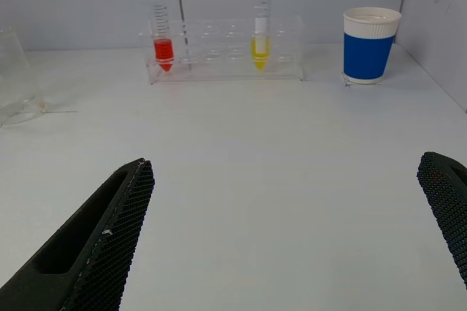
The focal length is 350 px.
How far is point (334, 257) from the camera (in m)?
0.270
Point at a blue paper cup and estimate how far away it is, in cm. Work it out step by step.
Location: (370, 26)
Edges: (371, 84), (372, 7)
Size in the image = √((372 − 371)² + (84 − 7)²) = 77 px
Real size ≈ 10.9 cm
Depth = focal length × real size / size in the image = 350 × 10.9 / 77 = 49.5 cm
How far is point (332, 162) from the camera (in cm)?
36.8
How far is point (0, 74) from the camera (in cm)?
41.2
